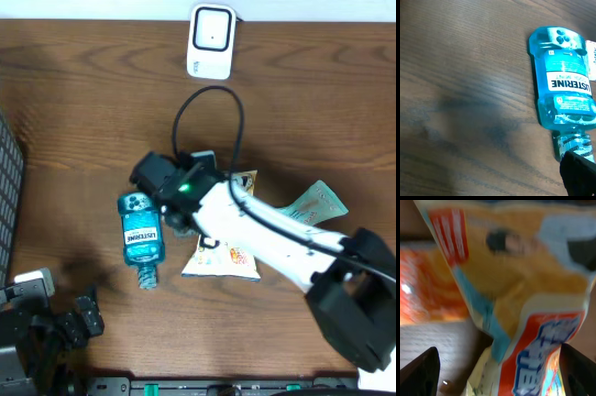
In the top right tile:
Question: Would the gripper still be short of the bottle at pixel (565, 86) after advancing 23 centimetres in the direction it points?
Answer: No.

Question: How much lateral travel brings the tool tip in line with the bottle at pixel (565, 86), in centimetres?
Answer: 10.2 centimetres to the right.

